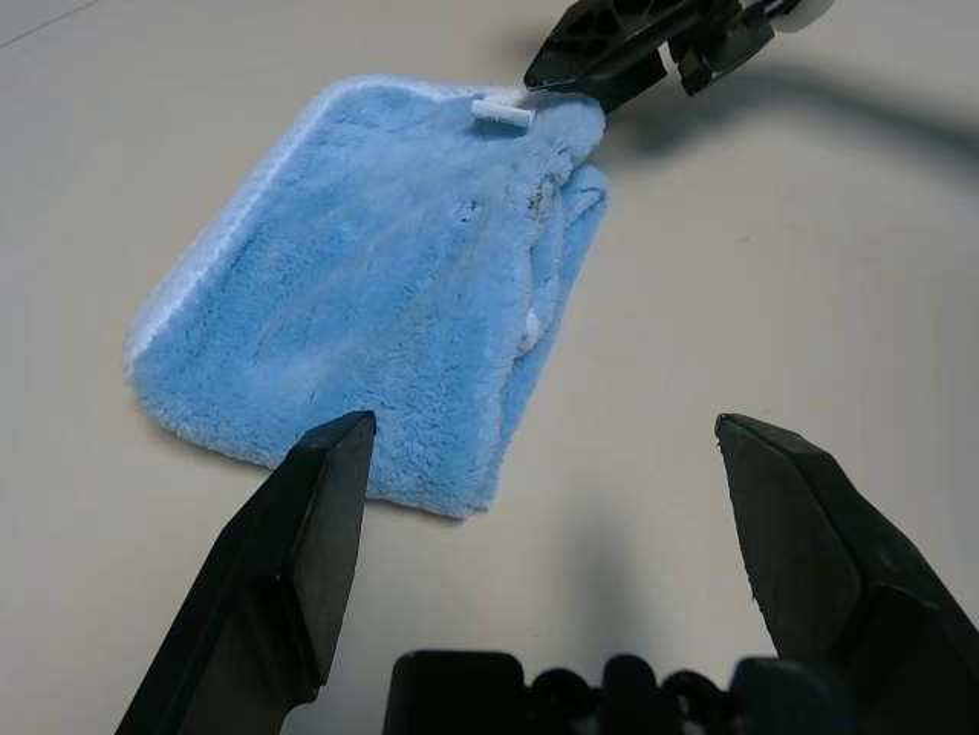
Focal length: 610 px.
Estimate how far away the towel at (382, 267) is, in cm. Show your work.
Real size ≈ 12.2 cm
Endpoints: (226, 207), (554, 334)
Apparent size = √((554 - 226)² + (334 - 207)²) = 352 px
Depth = focal length · real size / apparent size = 610 · 12.2 / 352 = 21.1 cm
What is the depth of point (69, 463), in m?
0.166
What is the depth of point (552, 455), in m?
0.180
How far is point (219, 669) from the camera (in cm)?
6.6
